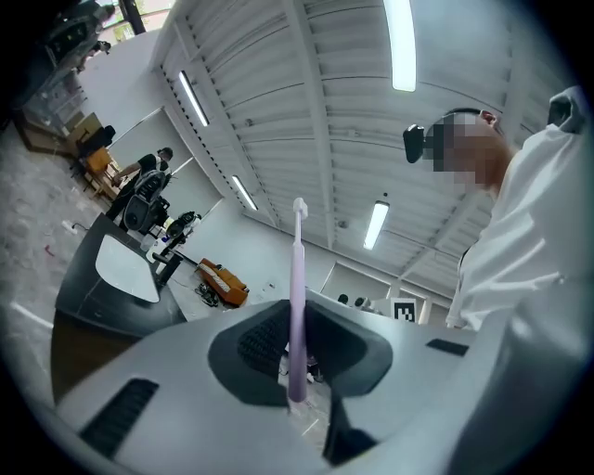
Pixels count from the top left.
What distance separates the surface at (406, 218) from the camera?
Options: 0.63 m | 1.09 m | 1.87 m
1.87 m

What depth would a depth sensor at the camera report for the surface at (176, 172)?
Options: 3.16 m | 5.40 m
3.16 m

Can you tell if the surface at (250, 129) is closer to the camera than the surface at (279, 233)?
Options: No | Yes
Yes

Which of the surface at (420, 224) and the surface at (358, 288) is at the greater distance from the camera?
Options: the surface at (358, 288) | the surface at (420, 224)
the surface at (358, 288)

